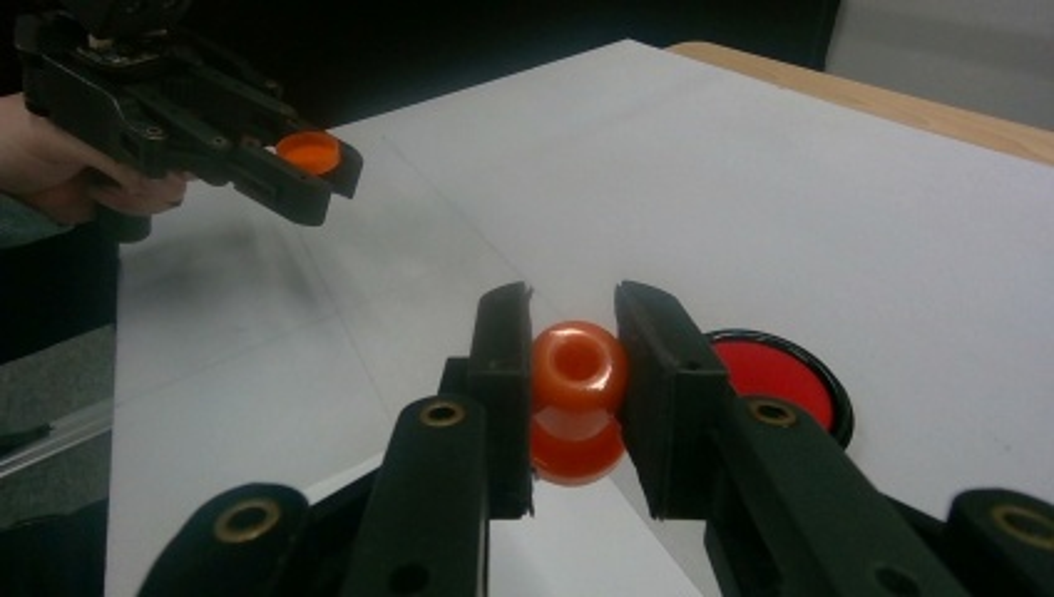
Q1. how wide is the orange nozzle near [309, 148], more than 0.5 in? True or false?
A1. true

